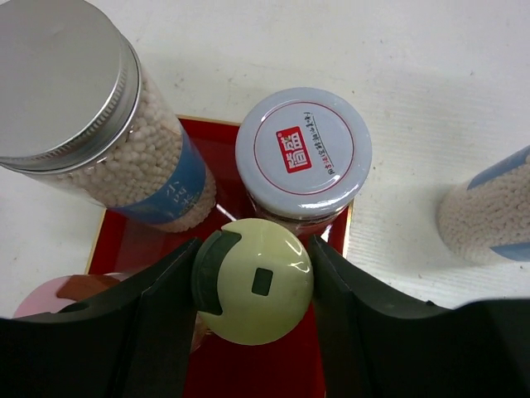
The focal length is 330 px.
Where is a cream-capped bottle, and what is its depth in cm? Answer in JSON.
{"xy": [257, 286], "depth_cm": 12.0}
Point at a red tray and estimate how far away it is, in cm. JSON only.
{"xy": [137, 245], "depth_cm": 23.5}
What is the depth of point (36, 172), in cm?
10.2
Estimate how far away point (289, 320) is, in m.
0.119
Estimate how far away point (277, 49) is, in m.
0.272
